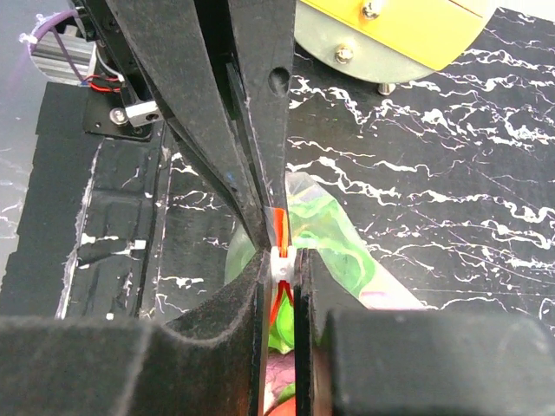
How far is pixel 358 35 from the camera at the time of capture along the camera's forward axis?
16.84 inches

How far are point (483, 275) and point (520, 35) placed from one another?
0.458 m

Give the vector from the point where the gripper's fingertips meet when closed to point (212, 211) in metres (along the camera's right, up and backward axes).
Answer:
(-0.074, 0.014, -0.275)

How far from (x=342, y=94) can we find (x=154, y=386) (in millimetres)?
516

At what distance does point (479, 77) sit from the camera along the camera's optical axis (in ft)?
1.909

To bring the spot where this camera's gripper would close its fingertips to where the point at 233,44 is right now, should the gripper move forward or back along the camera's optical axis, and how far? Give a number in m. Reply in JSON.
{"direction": "back", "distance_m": 0.027}

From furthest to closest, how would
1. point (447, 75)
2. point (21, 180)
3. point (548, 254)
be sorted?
point (447, 75) > point (548, 254) > point (21, 180)

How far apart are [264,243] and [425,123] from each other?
1.490ft

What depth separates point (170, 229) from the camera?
40.9cm

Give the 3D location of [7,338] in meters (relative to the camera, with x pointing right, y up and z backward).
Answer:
(-0.023, -0.011, -0.034)

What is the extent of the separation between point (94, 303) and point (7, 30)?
317 millimetres

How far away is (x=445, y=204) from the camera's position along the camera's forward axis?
0.495m

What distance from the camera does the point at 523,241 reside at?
50.7cm

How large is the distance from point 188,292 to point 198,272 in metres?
0.022

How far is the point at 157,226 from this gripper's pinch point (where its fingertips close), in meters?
0.289

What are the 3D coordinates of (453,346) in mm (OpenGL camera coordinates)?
(15, -12, -32)

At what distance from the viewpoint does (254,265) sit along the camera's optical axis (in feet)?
0.395

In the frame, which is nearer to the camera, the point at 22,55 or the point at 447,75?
the point at 22,55

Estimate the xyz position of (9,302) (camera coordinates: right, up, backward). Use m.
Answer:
(-0.243, -0.087, -0.359)

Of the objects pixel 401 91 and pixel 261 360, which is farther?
pixel 401 91

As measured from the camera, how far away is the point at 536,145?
1.860ft

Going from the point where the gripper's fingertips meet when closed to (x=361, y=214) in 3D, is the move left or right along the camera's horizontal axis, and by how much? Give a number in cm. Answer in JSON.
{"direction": "right", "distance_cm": 10.2}

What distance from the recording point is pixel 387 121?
1.686 feet

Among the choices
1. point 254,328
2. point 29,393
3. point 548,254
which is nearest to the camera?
point 29,393

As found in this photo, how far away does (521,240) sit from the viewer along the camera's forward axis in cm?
50.7

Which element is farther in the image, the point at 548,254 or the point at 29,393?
the point at 548,254

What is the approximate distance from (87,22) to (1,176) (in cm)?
17.6
